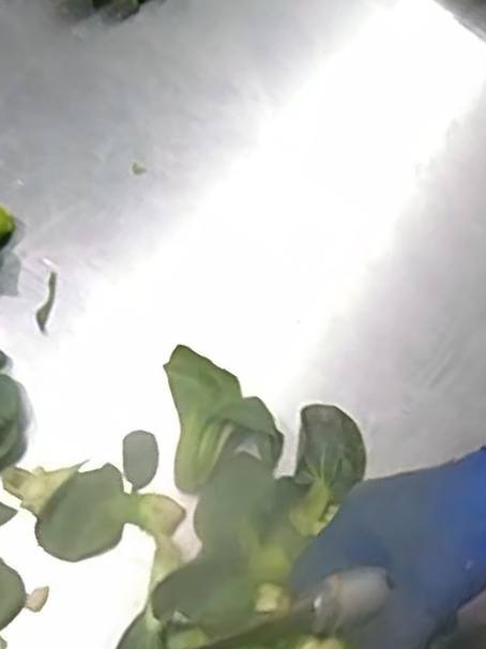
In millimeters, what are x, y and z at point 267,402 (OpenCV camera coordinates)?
(16, 50, 514)

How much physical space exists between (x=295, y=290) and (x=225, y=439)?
119 mm

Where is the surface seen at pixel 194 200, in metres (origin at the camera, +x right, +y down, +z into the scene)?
(-0.035, -0.089, 0.566)

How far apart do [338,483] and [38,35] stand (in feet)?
1.364

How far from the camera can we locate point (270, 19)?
0.628 metres

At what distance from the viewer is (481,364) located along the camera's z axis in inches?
20.89

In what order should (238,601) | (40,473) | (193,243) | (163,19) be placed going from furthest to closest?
(163,19) > (193,243) > (40,473) > (238,601)

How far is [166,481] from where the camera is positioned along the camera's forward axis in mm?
502

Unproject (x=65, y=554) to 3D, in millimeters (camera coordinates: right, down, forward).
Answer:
(-108, 139, 491)

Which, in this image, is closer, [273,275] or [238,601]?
[238,601]

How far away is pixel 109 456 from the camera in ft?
1.653

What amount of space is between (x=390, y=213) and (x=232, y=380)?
167 mm

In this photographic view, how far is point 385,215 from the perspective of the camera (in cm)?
55.9

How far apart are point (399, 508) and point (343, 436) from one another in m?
0.138

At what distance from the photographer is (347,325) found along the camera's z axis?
53.8 cm

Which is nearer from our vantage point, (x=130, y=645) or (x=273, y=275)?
(x=130, y=645)

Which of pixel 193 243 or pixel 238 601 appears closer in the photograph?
pixel 238 601

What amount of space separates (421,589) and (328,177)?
1.027 feet

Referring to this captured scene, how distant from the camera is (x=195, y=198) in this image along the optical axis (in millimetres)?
566

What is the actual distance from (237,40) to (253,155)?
11.1cm

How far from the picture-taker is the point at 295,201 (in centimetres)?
56.1

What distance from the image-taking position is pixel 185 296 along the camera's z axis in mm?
541

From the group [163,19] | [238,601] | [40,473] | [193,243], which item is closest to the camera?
[238,601]
